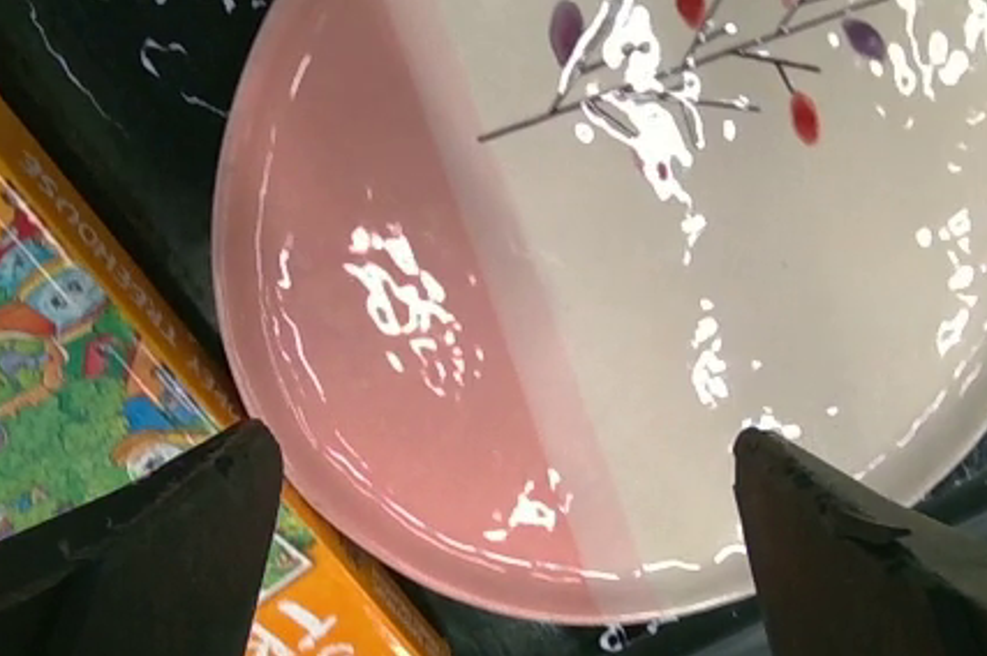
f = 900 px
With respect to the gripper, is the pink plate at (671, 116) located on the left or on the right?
right
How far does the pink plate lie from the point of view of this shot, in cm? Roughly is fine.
19 cm
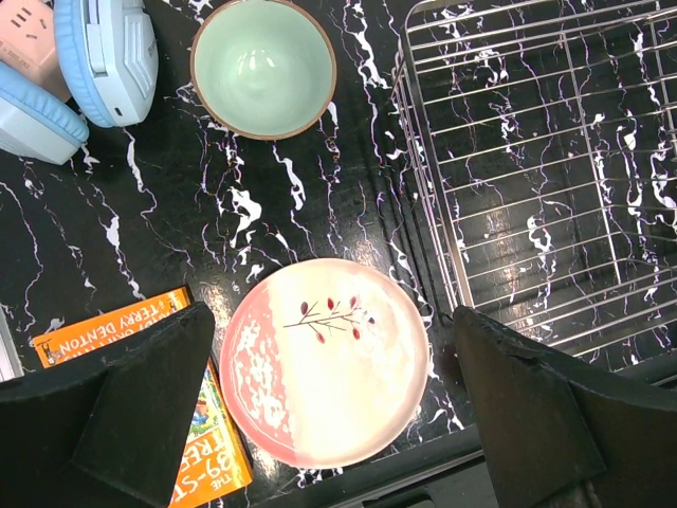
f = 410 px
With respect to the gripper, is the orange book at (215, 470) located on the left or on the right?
left
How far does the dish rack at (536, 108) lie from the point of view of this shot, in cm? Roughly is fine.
45 cm
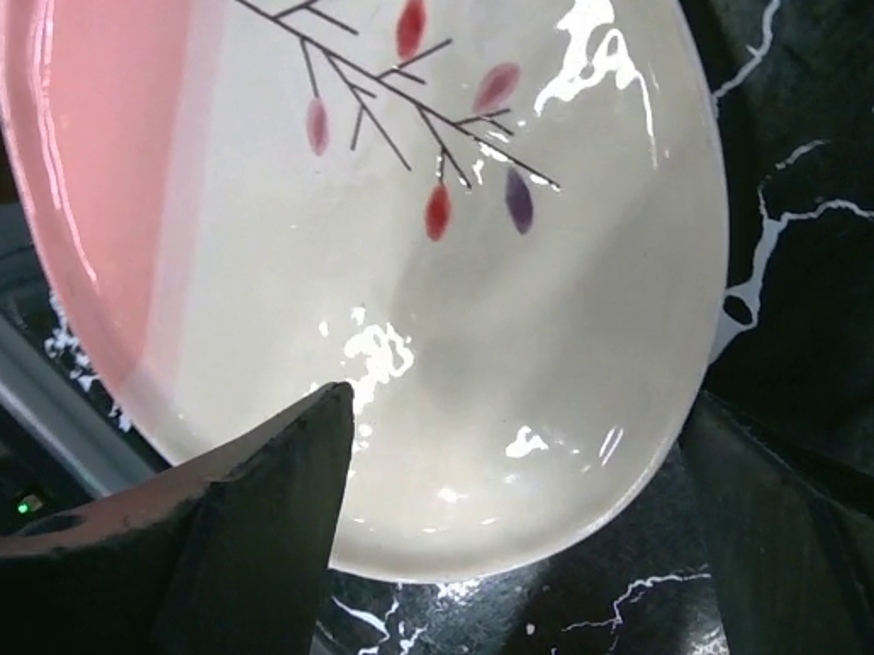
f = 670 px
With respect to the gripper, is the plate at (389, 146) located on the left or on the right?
left
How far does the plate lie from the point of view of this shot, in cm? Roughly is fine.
15 cm
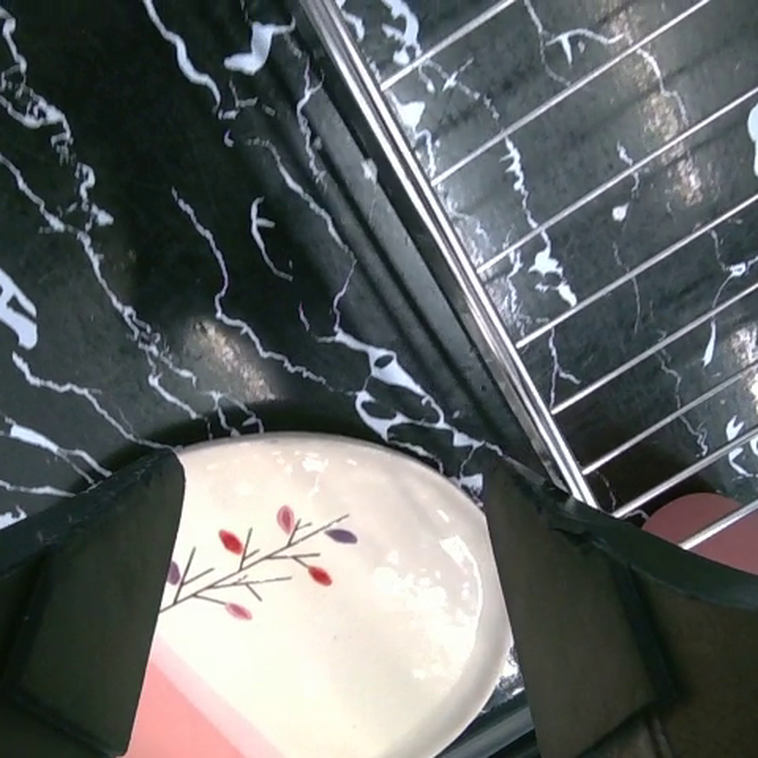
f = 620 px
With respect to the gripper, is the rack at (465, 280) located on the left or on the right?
right
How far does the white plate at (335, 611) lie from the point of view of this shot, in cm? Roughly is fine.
26 cm
